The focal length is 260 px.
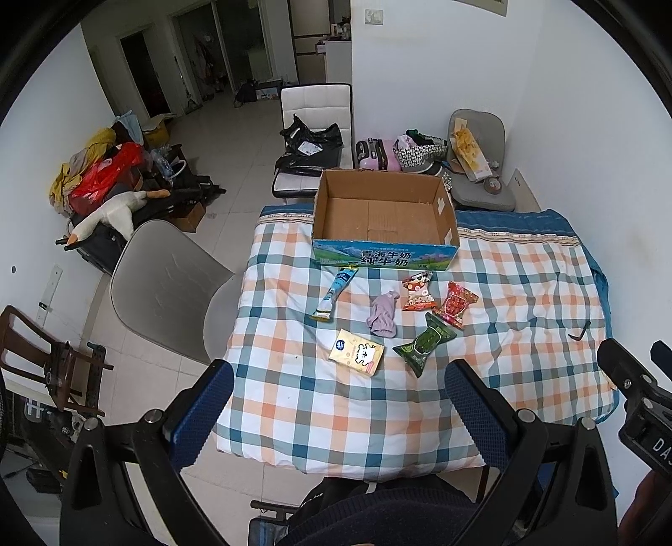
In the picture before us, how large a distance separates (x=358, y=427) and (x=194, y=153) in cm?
314.9

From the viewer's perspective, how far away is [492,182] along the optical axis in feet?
3.927

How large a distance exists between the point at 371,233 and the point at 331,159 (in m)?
0.839

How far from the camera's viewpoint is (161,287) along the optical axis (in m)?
0.702

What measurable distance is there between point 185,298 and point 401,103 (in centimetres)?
147.3

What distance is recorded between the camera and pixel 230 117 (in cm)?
279.5

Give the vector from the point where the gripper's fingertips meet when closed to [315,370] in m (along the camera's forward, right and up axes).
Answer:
(0.384, -0.046, -0.142)

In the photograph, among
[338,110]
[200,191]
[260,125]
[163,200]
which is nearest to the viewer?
[338,110]

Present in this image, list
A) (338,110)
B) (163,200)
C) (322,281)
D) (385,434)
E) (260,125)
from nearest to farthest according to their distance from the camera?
(385,434), (322,281), (338,110), (163,200), (260,125)

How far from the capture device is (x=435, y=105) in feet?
3.770

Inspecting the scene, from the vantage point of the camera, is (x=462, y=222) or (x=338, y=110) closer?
(x=462, y=222)

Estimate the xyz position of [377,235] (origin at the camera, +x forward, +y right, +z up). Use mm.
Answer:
(691, 109, 136)

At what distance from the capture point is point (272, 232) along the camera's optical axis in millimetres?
714

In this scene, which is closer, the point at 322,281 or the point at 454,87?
the point at 322,281

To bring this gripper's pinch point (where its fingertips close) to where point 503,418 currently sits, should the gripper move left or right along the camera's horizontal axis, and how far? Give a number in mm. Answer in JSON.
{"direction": "right", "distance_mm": 59}

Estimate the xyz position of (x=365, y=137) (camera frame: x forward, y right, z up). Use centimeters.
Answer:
(141.8, 17.7, 92.7)

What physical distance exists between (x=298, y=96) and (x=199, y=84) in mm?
4037

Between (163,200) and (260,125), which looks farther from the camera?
(260,125)

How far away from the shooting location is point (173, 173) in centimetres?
170.2

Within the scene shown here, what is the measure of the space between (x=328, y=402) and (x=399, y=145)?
1.317 m

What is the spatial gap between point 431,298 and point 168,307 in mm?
800

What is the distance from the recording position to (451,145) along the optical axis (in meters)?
1.278

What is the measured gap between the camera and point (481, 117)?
110.5 centimetres

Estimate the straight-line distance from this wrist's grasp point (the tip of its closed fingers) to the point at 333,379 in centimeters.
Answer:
40.6

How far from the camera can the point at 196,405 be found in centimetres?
7.9

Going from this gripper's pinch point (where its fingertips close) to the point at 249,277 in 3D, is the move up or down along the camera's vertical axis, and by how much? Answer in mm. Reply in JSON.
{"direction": "up", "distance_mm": 57}

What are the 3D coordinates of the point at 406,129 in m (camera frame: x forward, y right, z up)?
(1.327, 0.424, 0.953)
